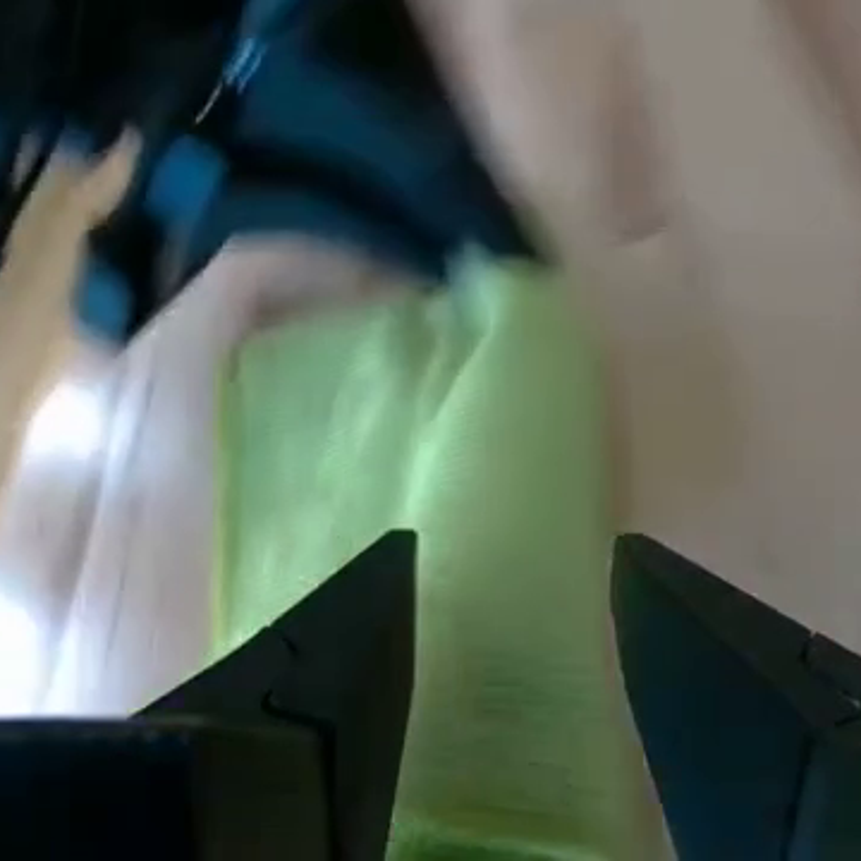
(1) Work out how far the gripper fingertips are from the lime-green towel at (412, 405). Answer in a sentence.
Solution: I'd put it at 3.6 inches.
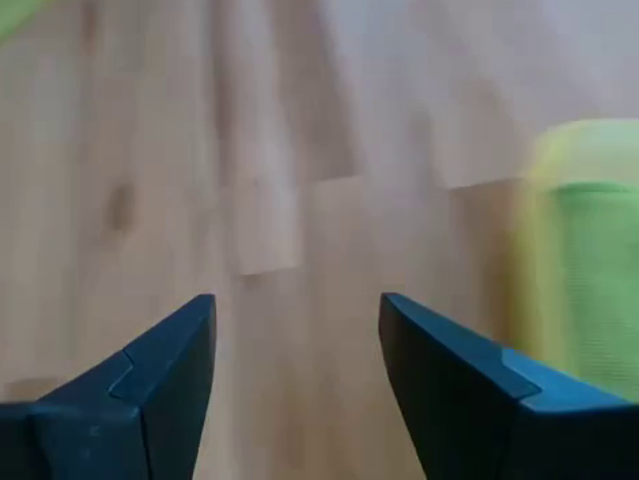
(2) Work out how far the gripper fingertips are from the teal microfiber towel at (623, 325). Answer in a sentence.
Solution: I'd put it at 6.0 inches.
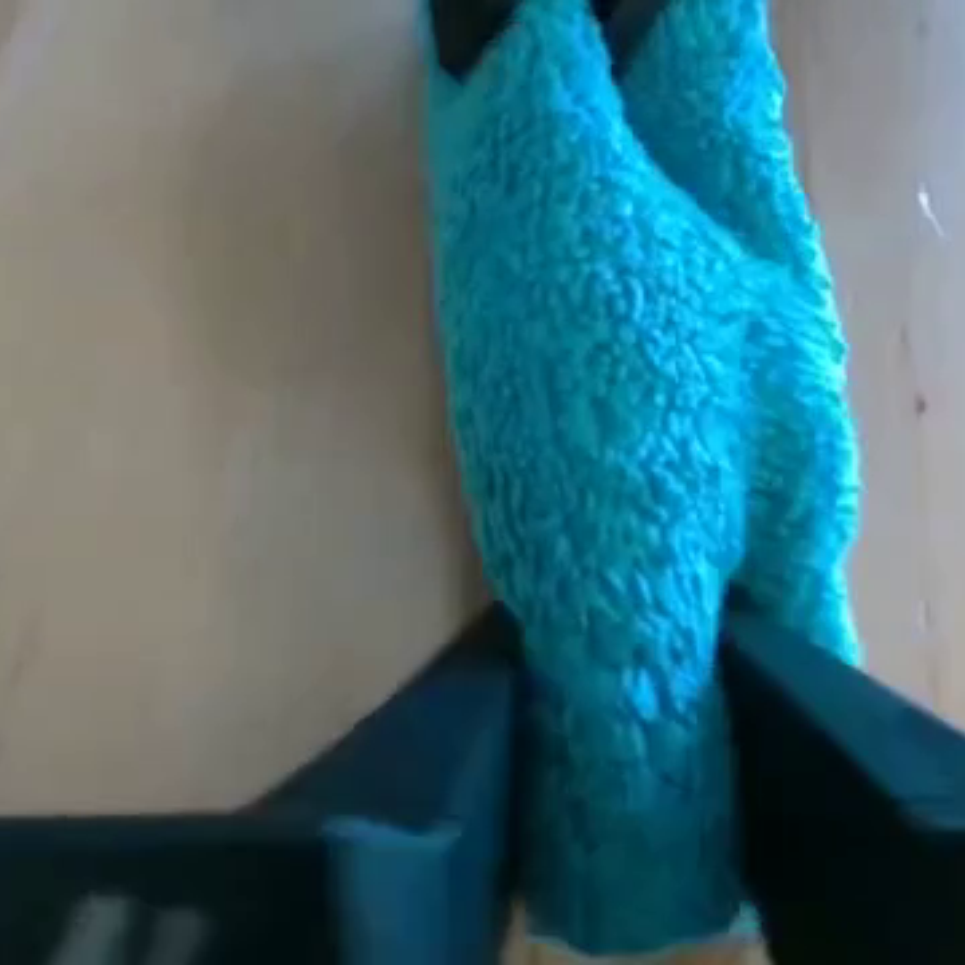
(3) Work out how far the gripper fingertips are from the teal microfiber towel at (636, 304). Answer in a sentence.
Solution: I'd put it at 1.7 inches.
